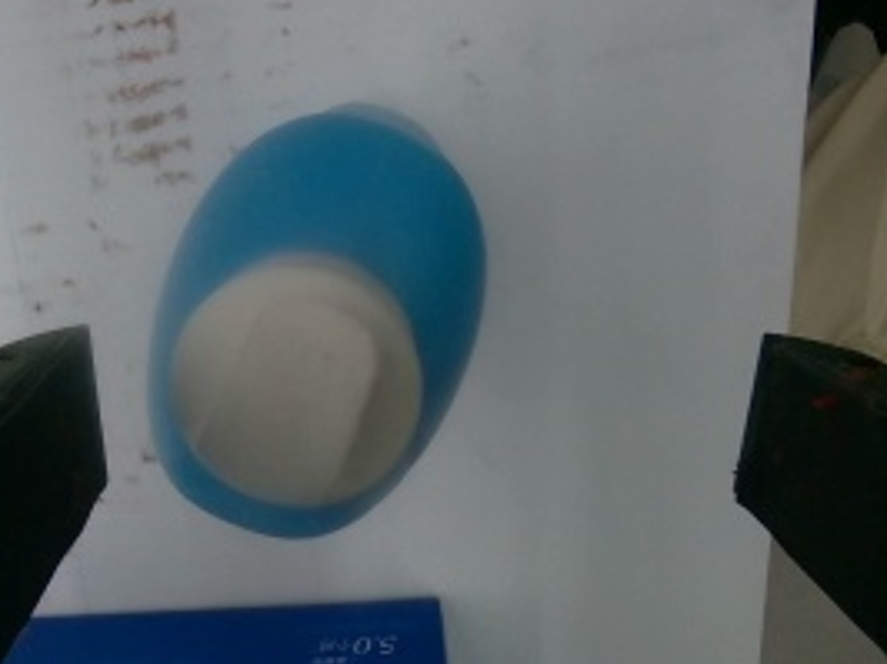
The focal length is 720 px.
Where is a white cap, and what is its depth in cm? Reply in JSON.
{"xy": [298, 368], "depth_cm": 8.6}
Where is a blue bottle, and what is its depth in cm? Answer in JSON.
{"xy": [325, 278], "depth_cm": 9.2}
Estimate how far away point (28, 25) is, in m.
0.262
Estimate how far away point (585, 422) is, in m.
0.294
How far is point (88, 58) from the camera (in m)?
0.264
